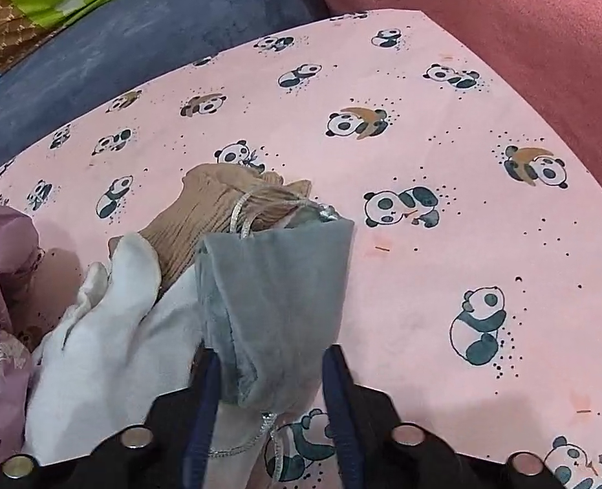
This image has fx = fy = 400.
1. Of pixel (39,80) and pixel (340,30), which is a longer way from the camera?
pixel (39,80)
2. What distance separates pixel (579,264) from pixel (207,442) in centimeters? Roughly is fine. Write numbers in words.
sixteen centimetres
3. How far does pixel (322,311) lie from the point of view of this shot in centimeters? Roughly is fine. Write numbers in words.
fifteen centimetres
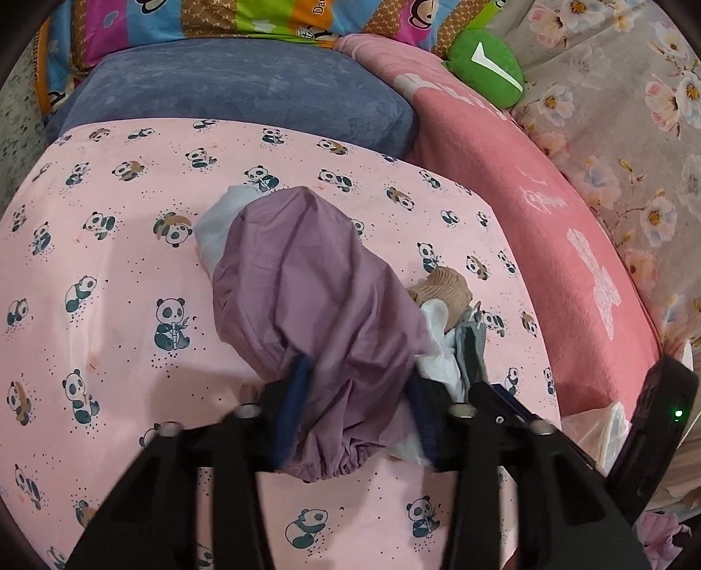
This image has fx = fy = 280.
4. Of pixel (272,430) and pixel (228,503), which is a longer way from the camera?
pixel (272,430)
5. What distance separates pixel (493,82) from pixel (220,158) in centimeters? Roughly is fine. Write numbers in words.
one hundred five centimetres
6. How far does pixel (220,158) lie from the point of view of this shot in centimeters? Roughly is fine. Write numbers in words.
twenty-two centimetres
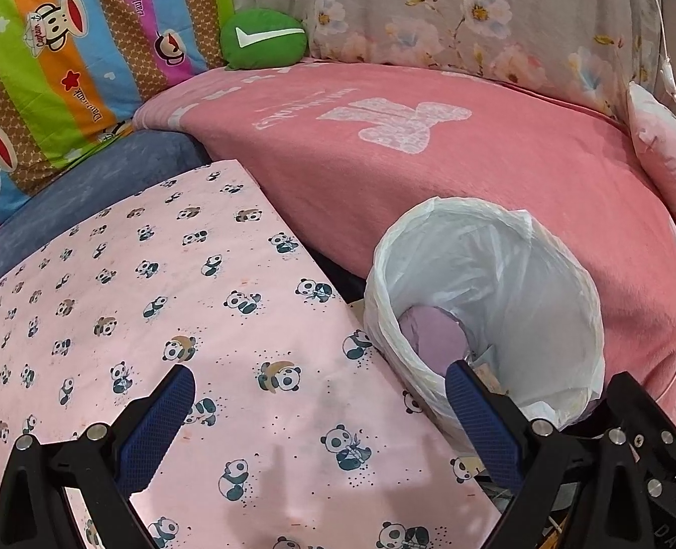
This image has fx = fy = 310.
7. Of pixel (416,447) and pixel (158,63), which is a longer way from the camera?
pixel (158,63)
8. What distance separates pixel (228,516) from pixel (316,339) in centimeters? Roughly is fine. Write numbers in words.
sixteen centimetres
9. How far does pixel (228,516) lie from the point of view of this shot in centimeters? Roughly is fine. Write numbers in words.
sixteen centimetres
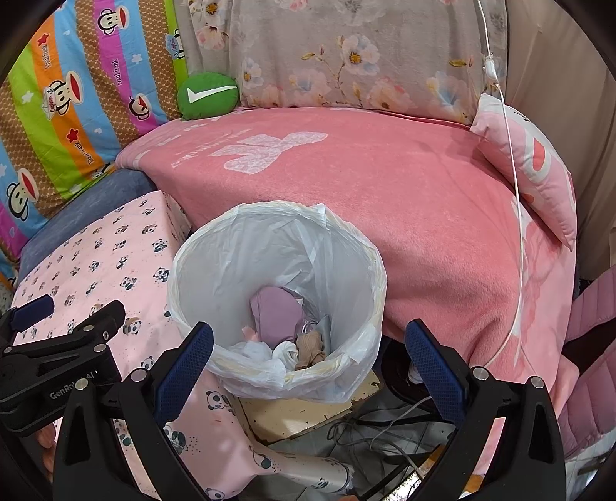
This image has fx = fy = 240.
10. Of pixel (416,349) and pixel (220,232), which is a longer way from the camera?
pixel (220,232)
11. What distance separates pixel (251,110) from pixel (416,349) in centimeters? Roughly is fine. Write numbers in words.
one hundred seventeen centimetres
12. How far does pixel (134,373) lie from the point of view of this shot in centimeters? Roughly is fine. Write numbers in words.
six centimetres
